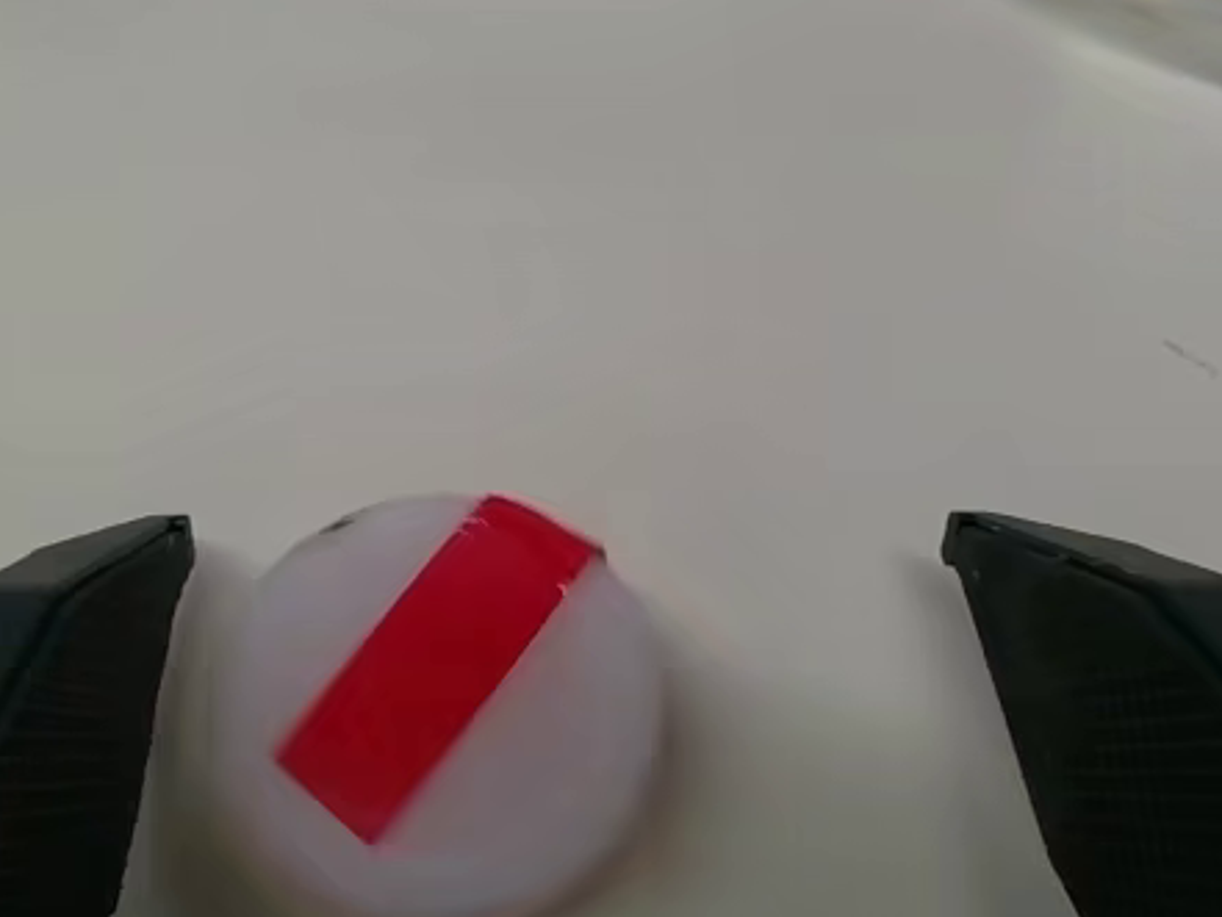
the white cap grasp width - 35 millimeters
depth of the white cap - 83 millimeters
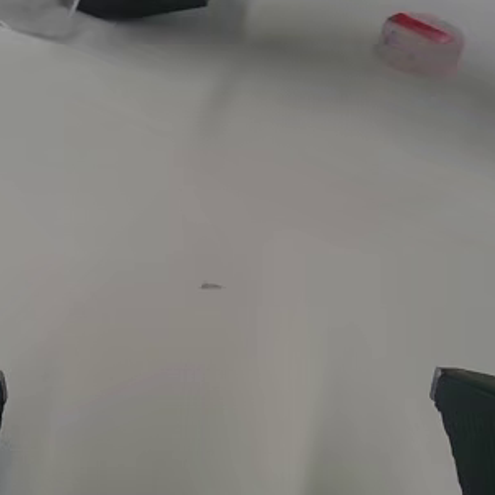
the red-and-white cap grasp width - 40 millimeters
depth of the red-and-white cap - 313 millimeters
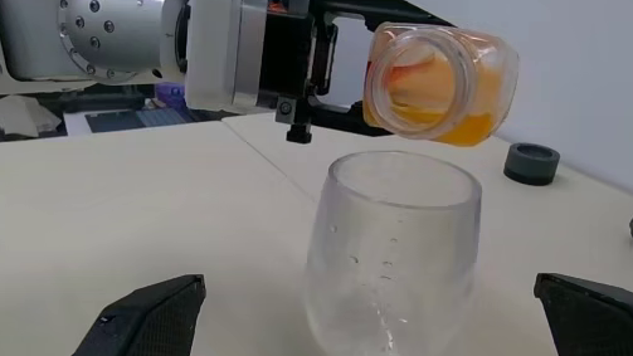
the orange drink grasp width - 46 millimeters
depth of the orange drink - 206 millimeters
